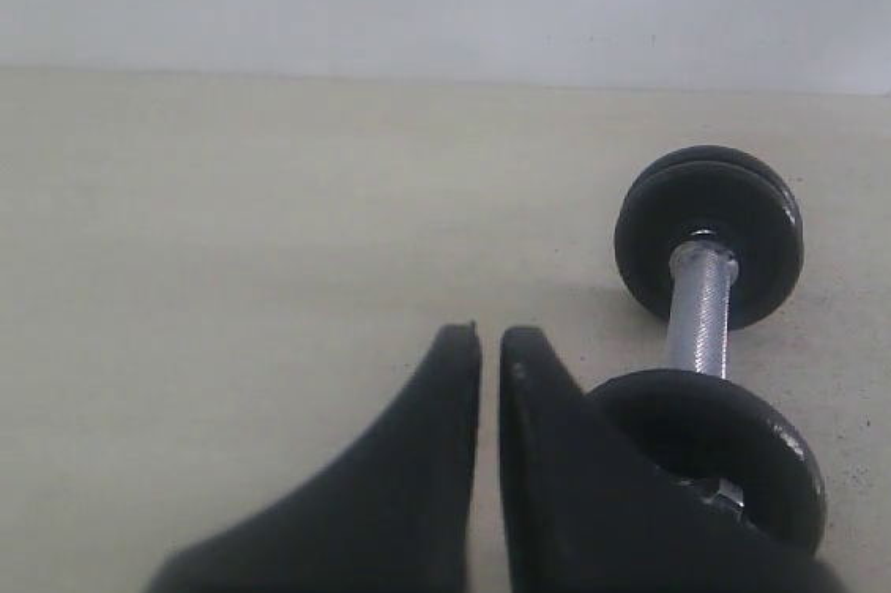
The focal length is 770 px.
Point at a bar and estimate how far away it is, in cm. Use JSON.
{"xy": [705, 316], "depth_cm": 32.9}
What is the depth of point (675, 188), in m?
0.382
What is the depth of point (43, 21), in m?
0.658
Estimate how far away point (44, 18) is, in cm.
65.7
